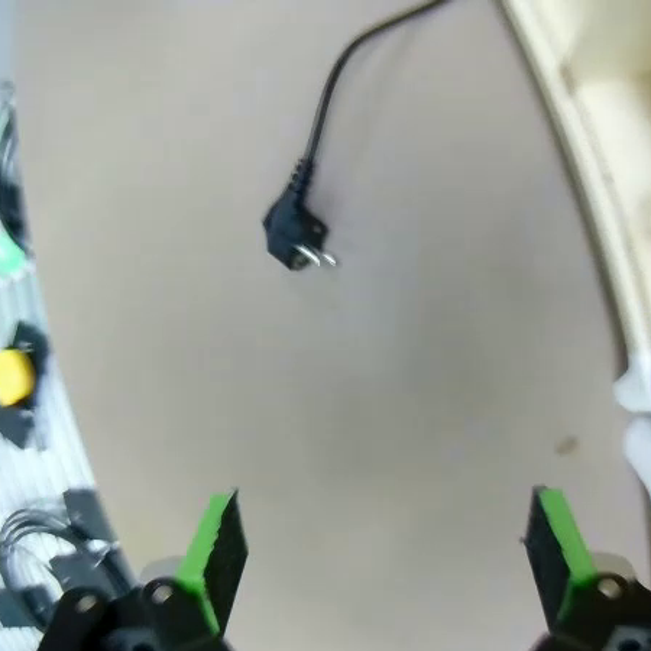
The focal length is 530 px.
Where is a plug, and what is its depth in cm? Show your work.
Location: (295, 235)
Endpoints: (263, 226), (313, 214)
Apparent size = sqrt((313 - 263)^2 + (226 - 214)^2) = 51 px
Physical size ≈ 3.2 cm
Depth = focal length * physical size / apparent size = 530 * 3.2 / 51 = 33.3 cm
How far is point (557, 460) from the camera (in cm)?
33.5
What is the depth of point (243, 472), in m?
0.36
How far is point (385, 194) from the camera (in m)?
0.33
